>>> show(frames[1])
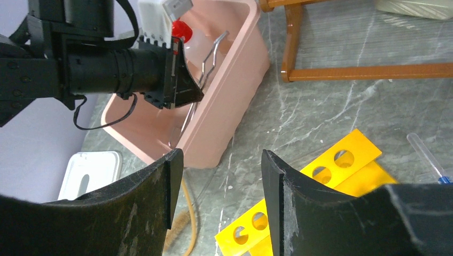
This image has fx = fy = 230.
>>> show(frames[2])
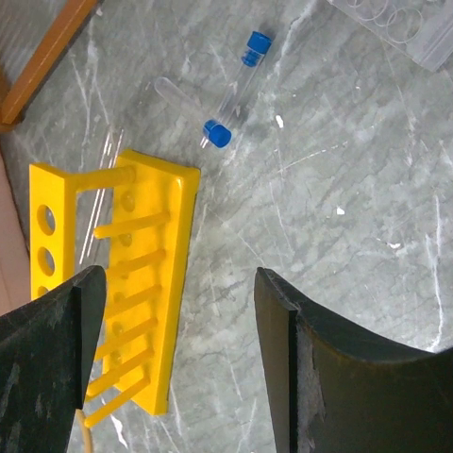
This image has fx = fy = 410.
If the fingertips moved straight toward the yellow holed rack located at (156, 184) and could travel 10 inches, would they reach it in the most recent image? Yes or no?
Yes.
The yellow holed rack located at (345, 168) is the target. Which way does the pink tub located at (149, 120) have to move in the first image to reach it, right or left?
Right.
